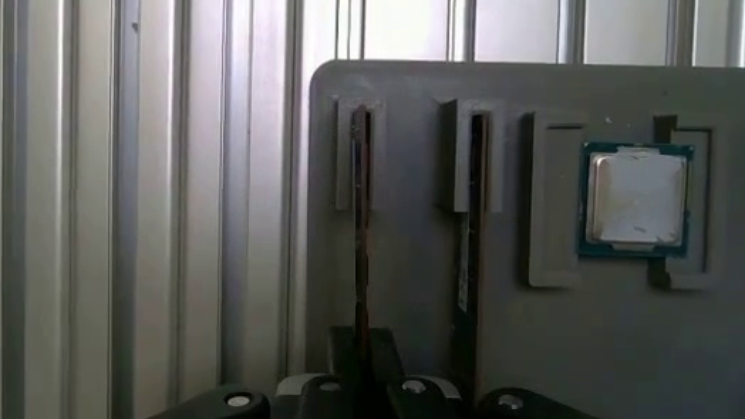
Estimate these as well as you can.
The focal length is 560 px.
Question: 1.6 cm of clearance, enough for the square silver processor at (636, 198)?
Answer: no

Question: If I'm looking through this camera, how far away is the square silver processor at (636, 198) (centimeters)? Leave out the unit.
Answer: 18

